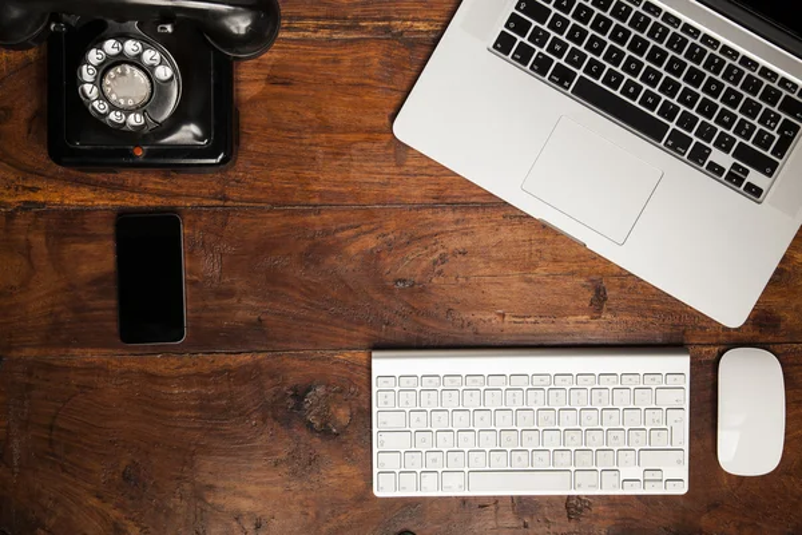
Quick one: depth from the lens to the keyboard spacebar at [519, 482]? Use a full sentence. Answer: The picture puts the keyboard spacebar at [519, 482] at a depth of 100.5 cm.
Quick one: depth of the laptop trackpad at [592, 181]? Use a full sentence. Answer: The picture puts the laptop trackpad at [592, 181] at a depth of 98.9 cm.
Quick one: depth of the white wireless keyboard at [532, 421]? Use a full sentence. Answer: The picture puts the white wireless keyboard at [532, 421] at a depth of 100.5 cm.
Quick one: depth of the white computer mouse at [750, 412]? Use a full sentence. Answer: The picture puts the white computer mouse at [750, 412] at a depth of 100.3 cm.
